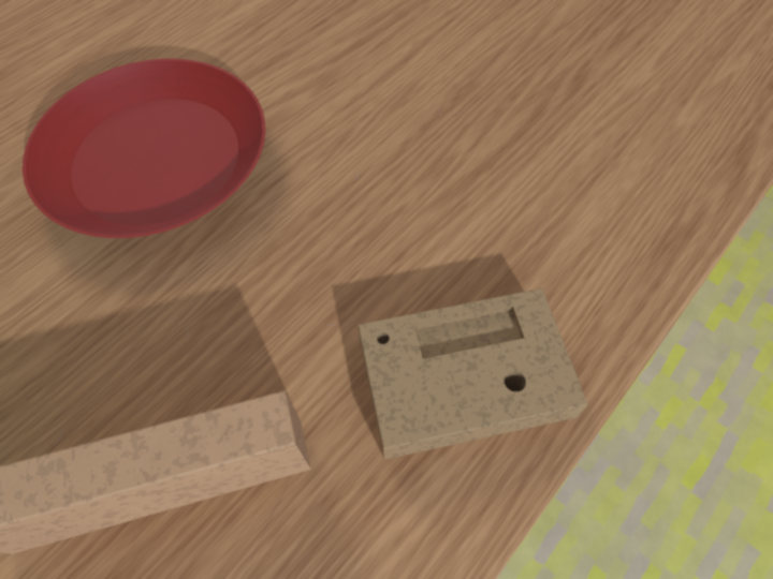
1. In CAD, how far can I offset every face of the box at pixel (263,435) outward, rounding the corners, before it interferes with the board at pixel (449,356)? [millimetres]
32 millimeters
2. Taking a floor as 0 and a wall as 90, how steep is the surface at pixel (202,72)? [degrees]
46 degrees
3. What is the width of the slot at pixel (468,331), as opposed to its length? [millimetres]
17 millimeters
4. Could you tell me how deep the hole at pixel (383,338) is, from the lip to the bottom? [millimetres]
9 millimeters
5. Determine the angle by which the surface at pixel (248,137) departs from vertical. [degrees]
51 degrees
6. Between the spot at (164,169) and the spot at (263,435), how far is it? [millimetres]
185 millimeters
